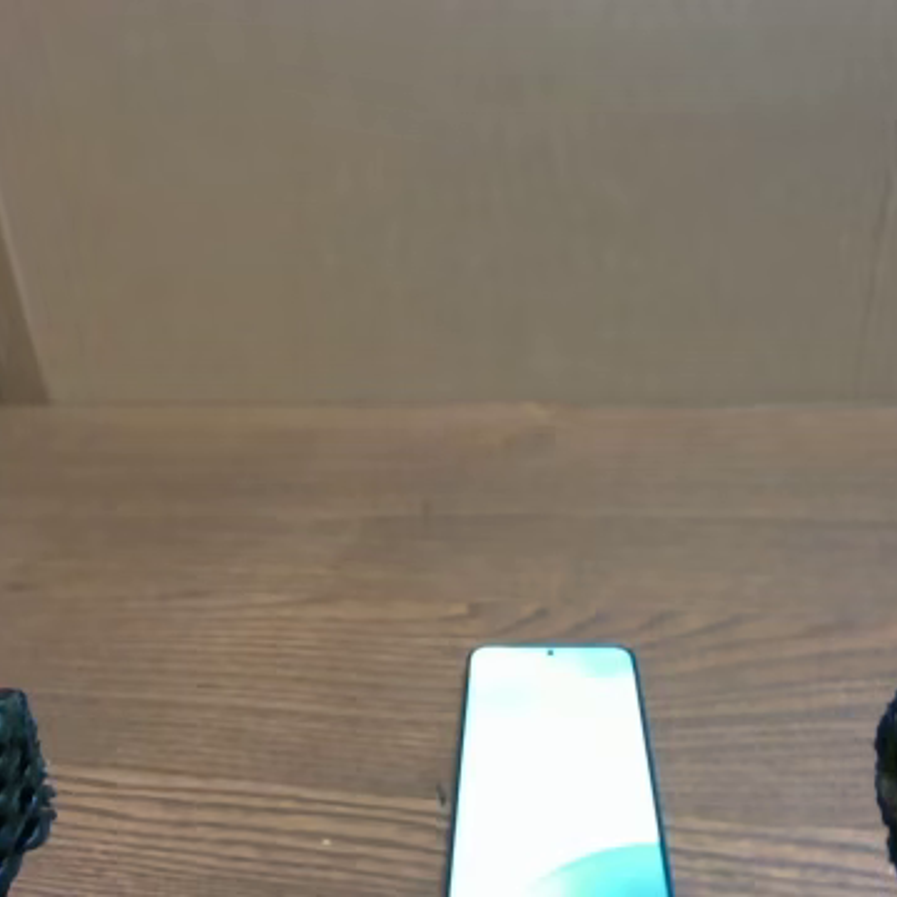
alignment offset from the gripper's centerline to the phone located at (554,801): right by 0.043m, down by 0.174m
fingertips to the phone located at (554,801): 0.226m
